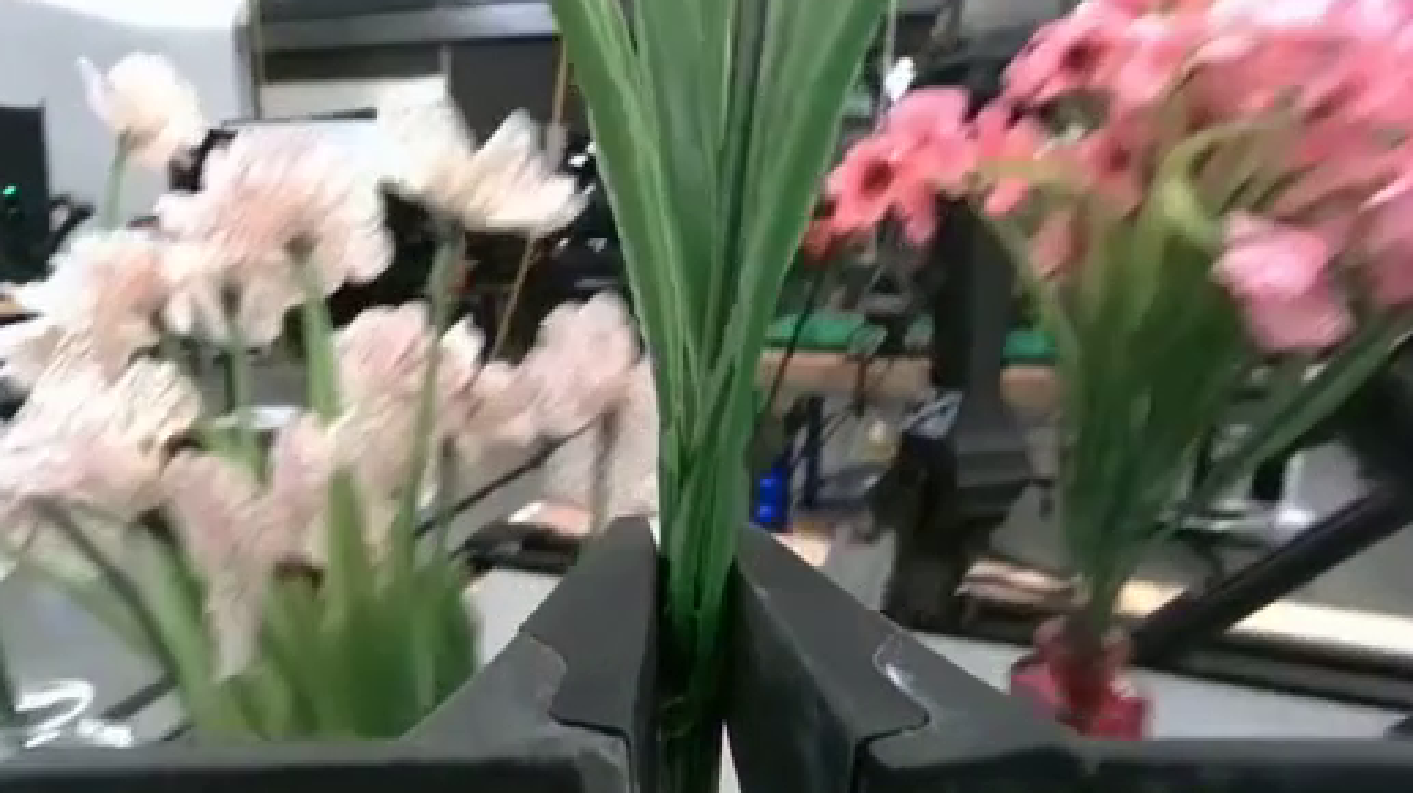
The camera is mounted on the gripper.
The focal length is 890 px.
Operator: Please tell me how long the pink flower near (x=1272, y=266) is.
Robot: 3.1 cm
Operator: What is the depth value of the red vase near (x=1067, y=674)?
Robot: 34.5 cm
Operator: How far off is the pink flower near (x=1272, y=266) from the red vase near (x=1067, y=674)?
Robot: 21.0 cm
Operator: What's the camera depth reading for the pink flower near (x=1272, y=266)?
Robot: 18.9 cm
